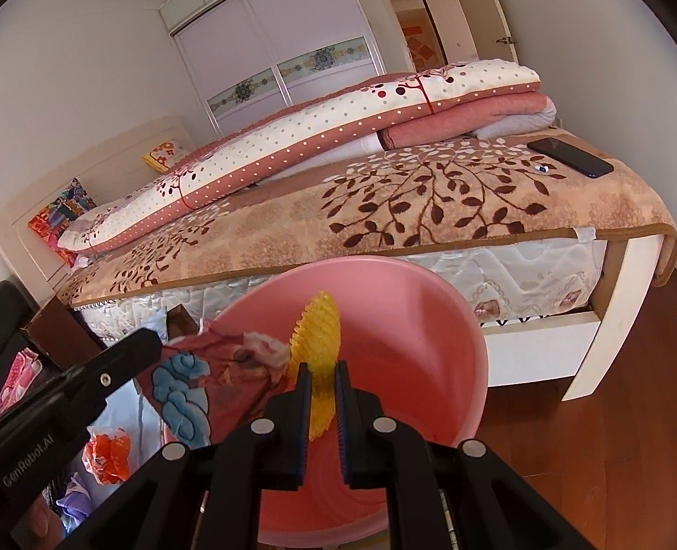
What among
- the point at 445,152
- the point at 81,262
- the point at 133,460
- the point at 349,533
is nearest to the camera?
the point at 349,533

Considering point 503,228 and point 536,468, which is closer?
point 503,228

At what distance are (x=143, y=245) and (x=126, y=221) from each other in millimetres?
192

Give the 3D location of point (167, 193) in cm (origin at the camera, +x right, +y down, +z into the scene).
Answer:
(-45.7, -22.9, 66.1)

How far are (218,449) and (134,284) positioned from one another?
61.5 cm

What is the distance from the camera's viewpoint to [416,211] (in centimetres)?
34.0

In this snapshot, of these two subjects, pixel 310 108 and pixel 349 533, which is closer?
pixel 349 533

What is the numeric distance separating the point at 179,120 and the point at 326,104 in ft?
7.373

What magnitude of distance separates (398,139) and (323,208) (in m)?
0.234

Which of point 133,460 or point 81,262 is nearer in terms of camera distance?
point 133,460

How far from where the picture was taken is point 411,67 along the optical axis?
7.341ft

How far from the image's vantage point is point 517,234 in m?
0.288

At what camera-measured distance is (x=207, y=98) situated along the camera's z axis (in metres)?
2.285

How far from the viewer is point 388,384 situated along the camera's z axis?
0.303 metres

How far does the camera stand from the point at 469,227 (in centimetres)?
31.0

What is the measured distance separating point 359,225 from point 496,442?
53.4 cm

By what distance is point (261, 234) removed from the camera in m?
0.428

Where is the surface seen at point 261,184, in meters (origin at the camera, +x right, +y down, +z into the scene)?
(-0.168, -0.202, 0.604)

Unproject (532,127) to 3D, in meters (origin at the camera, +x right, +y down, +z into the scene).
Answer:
(0.390, -0.304, 0.426)

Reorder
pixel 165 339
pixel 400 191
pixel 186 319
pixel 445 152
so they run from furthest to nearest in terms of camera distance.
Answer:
pixel 445 152 > pixel 400 191 > pixel 186 319 > pixel 165 339

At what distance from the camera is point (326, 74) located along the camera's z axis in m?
2.033

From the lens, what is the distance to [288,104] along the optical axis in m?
2.257

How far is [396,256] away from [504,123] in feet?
1.258
